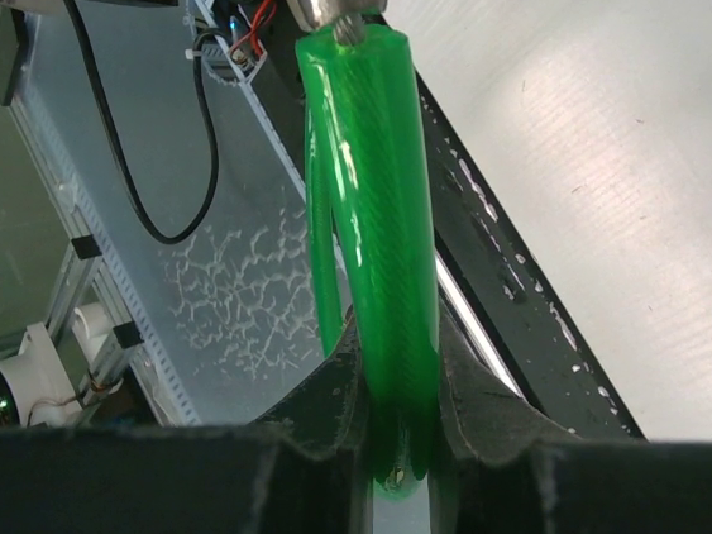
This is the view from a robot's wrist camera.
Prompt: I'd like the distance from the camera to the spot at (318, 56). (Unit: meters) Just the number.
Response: 0.057

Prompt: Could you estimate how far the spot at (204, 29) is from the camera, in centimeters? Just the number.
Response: 42.7

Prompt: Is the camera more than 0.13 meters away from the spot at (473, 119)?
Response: yes

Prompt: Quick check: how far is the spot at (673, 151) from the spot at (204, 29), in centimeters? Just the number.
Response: 35.2

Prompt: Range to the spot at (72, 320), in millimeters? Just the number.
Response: 804

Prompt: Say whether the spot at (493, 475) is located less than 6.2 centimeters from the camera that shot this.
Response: yes

